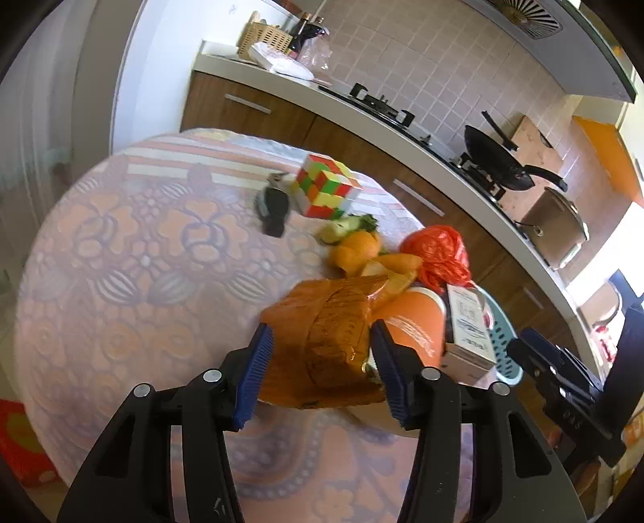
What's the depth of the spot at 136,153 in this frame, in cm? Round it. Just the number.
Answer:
20
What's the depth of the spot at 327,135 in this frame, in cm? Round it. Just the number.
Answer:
51
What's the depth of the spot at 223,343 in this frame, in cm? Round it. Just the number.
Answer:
14
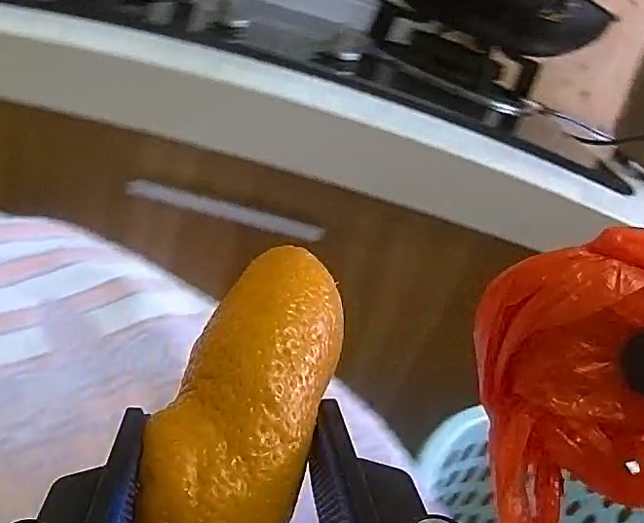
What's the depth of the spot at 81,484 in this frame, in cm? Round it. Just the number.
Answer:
9
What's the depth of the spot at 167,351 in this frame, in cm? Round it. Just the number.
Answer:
30
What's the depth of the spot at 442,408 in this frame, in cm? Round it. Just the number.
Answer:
55
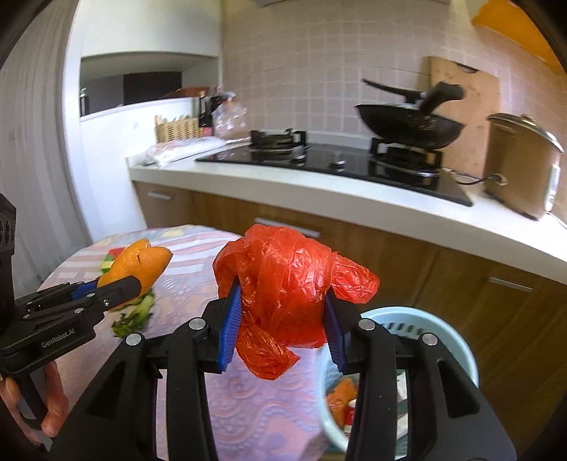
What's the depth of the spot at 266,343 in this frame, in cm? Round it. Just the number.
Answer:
10
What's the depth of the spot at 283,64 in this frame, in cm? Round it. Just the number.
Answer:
78
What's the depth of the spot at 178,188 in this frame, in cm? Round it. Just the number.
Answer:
58
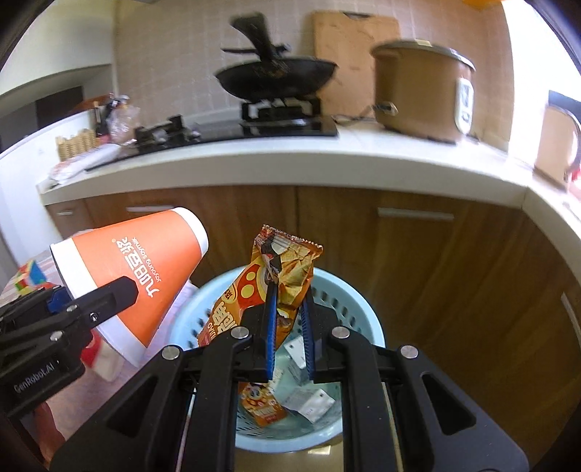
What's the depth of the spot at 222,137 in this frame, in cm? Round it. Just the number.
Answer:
39
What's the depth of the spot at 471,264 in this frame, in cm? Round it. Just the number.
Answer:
37
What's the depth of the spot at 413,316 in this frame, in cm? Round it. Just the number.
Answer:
48
